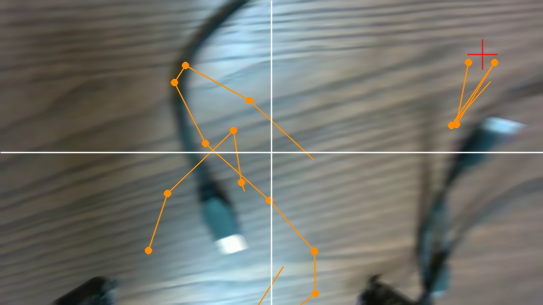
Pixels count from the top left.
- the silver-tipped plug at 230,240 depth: 19.2 centimetres.
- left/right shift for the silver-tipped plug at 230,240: Left by 0.7 centimetres.
